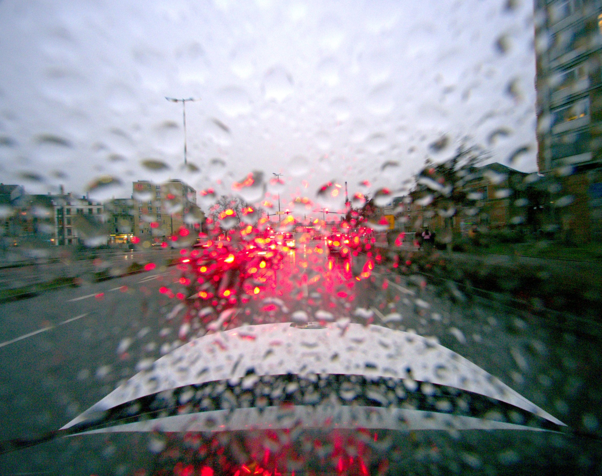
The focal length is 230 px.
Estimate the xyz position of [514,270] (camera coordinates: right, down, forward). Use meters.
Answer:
(5.62, 0.88, 6.04)

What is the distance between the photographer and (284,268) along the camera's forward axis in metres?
39.4

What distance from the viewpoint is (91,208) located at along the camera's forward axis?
77201 mm

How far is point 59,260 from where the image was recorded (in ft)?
62.0

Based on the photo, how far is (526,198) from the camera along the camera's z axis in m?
24.6

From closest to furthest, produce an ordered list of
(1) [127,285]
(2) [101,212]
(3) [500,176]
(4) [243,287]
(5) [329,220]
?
(4) [243,287]
(1) [127,285]
(5) [329,220]
(3) [500,176]
(2) [101,212]

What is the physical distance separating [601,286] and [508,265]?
6.97 ft

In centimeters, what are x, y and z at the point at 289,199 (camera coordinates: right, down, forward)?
(-277, -630, 3917)

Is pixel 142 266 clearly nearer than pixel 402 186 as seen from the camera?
Yes

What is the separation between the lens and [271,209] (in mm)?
39095

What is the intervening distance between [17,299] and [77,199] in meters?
99.7

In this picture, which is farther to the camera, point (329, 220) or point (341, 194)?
point (329, 220)

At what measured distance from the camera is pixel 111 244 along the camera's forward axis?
3083 inches

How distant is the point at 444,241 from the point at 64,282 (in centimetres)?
2198

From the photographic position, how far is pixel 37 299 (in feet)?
19.7

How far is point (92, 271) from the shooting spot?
10.1 metres

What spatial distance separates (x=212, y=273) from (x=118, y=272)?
7.08 metres

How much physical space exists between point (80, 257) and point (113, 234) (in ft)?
231

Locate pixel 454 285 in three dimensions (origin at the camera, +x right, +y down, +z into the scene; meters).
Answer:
(4.43, 1.44, 6.67)

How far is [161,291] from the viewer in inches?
260

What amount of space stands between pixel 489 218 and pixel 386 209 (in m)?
38.8

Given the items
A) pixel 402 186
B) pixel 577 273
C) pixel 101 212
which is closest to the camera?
pixel 577 273

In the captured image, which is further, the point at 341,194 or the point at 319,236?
the point at 319,236
